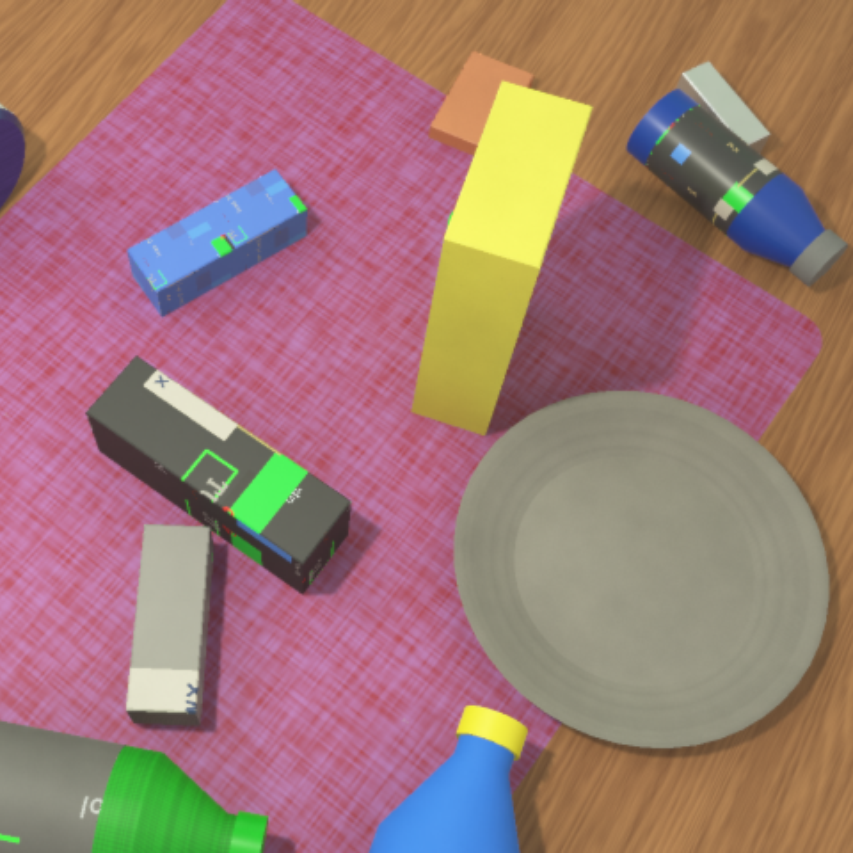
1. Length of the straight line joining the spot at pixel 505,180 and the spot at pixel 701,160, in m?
0.22 m
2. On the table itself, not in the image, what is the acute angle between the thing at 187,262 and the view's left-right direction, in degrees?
36 degrees
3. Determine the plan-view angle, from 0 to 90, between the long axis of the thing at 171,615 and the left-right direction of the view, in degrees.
90 degrees
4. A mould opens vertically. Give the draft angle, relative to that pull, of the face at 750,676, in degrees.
67 degrees
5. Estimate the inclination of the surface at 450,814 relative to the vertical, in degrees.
60 degrees
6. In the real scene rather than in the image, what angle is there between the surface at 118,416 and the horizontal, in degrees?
0 degrees
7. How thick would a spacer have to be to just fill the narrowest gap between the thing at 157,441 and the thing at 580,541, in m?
0.05 m
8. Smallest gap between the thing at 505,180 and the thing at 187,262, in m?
0.09 m
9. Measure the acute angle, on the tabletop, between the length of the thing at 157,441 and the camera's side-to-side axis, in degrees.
34 degrees
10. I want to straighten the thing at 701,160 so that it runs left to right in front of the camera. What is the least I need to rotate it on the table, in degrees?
47 degrees
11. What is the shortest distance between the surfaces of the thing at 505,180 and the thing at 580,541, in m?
0.01 m
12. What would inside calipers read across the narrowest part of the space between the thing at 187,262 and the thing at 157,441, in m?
0.05 m
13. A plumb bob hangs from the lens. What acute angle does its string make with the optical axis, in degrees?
25 degrees
